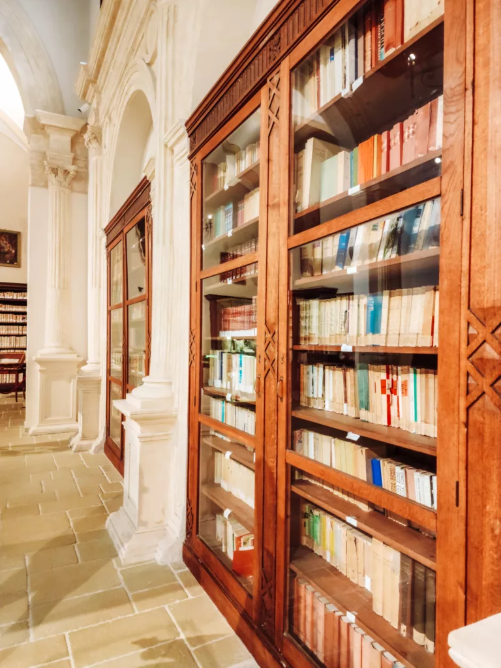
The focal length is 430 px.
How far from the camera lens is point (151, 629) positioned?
6.80 feet

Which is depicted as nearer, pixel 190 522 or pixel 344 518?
pixel 344 518

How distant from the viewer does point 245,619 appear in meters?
1.96

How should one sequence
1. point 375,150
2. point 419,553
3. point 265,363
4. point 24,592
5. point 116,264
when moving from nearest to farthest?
point 419,553
point 375,150
point 265,363
point 24,592
point 116,264

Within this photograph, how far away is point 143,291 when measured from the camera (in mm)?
3824

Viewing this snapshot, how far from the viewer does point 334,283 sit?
5.23ft

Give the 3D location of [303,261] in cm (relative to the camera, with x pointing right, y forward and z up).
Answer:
(21, 170, 29)

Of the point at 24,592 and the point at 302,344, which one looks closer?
the point at 302,344

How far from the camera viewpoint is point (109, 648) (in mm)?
1943

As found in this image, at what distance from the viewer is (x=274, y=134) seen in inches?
70.9

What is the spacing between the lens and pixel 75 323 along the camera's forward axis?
6.57 metres

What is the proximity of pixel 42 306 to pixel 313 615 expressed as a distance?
615 cm

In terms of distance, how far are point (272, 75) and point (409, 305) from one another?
1.21m

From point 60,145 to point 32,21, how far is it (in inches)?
67.4

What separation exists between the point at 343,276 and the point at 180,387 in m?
1.59

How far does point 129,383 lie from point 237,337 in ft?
7.39

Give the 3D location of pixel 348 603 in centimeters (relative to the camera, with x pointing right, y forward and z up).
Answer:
(34, 150, -94)

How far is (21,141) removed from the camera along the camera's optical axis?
373 inches

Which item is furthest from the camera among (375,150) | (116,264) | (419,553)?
(116,264)

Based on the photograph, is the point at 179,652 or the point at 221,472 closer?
the point at 179,652

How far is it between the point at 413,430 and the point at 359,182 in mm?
850

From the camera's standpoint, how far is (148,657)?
189 centimetres

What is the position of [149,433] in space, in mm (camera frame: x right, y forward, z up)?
(-648, 2740, -635)
